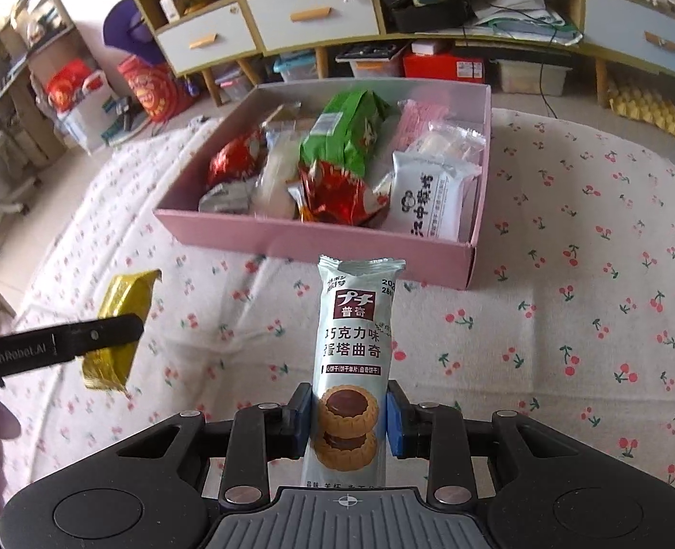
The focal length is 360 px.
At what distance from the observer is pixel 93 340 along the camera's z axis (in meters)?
0.151

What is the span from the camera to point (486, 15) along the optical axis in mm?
682

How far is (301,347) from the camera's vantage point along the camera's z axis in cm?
22.2

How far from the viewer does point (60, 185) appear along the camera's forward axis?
1.462 metres

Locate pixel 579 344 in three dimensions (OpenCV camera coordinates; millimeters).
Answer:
(146, 40, 177)

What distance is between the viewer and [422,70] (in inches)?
34.51

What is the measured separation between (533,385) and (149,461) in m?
0.190

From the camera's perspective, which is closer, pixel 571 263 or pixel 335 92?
pixel 571 263

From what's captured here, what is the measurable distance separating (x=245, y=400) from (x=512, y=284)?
0.608 ft

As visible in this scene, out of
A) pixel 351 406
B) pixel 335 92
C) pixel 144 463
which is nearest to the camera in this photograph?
pixel 144 463

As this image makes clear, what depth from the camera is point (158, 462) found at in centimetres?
6.0

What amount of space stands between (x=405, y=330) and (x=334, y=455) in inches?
4.63

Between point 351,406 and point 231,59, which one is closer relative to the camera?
point 351,406

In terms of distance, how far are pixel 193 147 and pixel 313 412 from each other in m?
0.400

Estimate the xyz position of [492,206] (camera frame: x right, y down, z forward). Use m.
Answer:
(0.117, -0.053, 0.251)

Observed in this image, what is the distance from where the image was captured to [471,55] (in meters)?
0.785

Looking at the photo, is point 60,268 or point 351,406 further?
point 60,268

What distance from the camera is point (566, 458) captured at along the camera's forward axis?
5.6cm

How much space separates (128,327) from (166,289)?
0.103 metres

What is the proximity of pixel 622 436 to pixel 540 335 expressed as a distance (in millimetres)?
83

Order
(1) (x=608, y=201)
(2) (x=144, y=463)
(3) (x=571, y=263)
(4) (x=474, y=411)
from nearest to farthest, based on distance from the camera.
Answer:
(2) (x=144, y=463) → (4) (x=474, y=411) → (3) (x=571, y=263) → (1) (x=608, y=201)

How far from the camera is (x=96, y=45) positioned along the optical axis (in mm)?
1240

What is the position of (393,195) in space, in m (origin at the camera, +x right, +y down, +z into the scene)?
(0.036, -0.052, 0.229)
